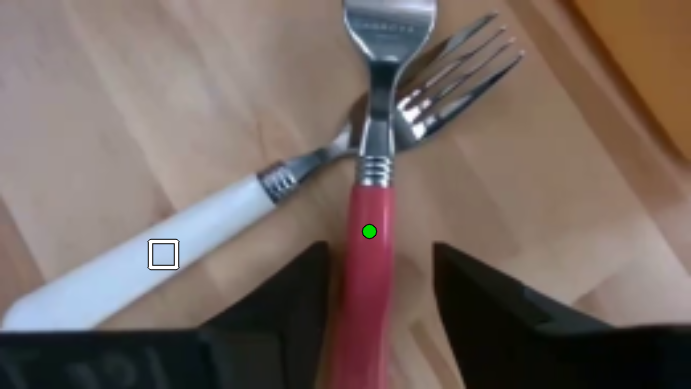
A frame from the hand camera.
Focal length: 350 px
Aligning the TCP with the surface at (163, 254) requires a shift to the left.
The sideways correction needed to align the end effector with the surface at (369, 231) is 6 millimetres to the left.
